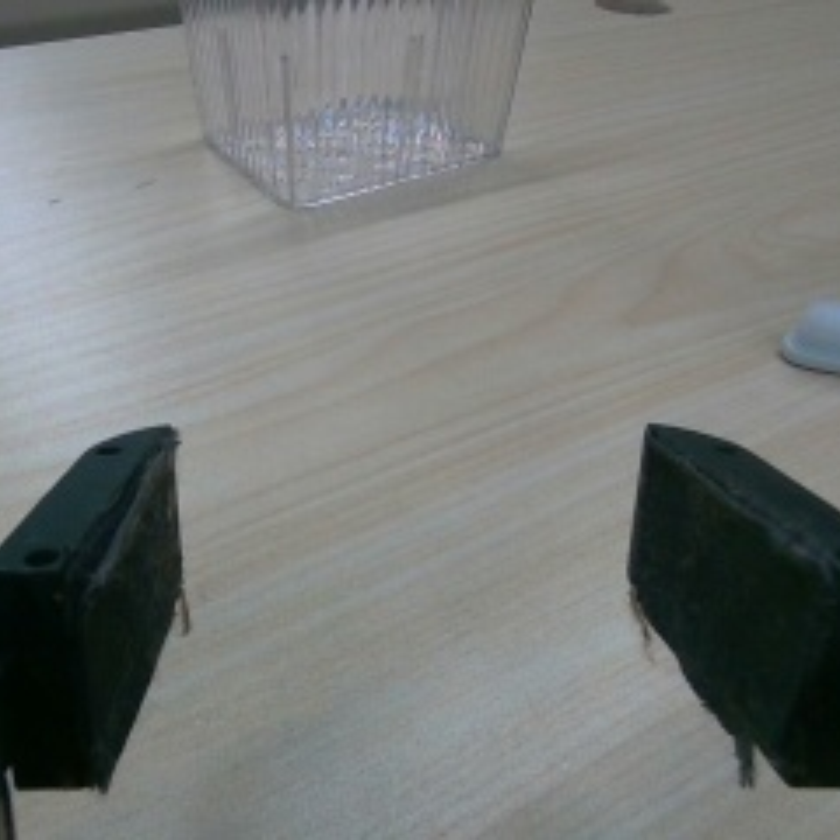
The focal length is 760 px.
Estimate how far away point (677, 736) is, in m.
0.126
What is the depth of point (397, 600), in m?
0.145
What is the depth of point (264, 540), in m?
0.156
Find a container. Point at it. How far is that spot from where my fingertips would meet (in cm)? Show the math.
Where the fingertips would meet: at (411, 471), depth ≈ 11.4 cm
Container: at (355, 89), depth ≈ 24.5 cm
Ahead = object depth - fingertip depth = 24.5 - 11.4 = 13.1 cm
Right of the fingertips ≈ -0.7 cm
Down from the fingertips ≈ -11.5 cm
Total distance = sqrt(ahead^2 + right^2 + down^2) = sqrt(13.1^2 + (-0.7)^2 + (-11.5)^2) = 17.4 cm
